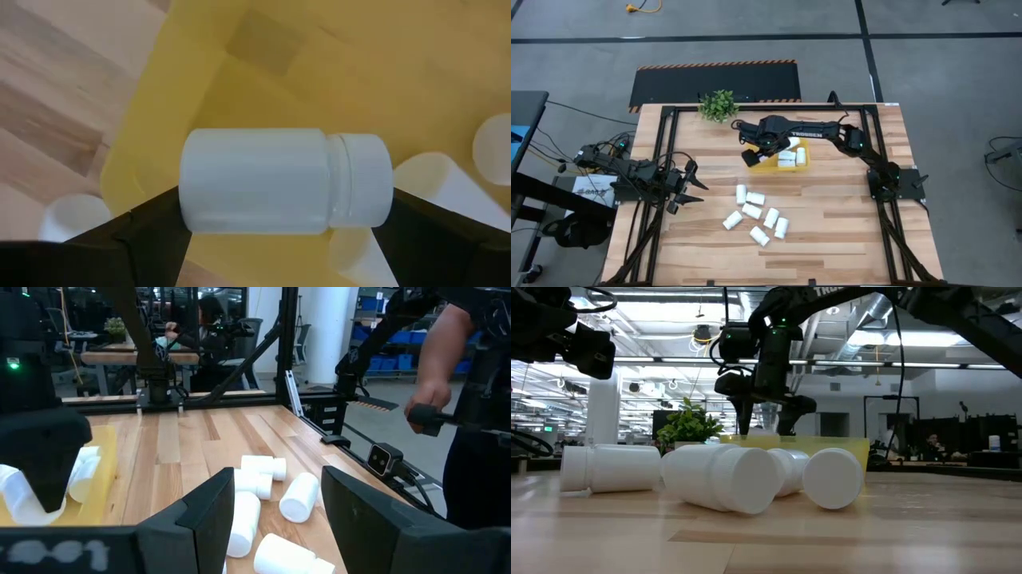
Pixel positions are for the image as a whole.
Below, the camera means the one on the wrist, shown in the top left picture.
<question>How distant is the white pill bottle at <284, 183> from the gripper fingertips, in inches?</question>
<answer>1.1 in</answer>
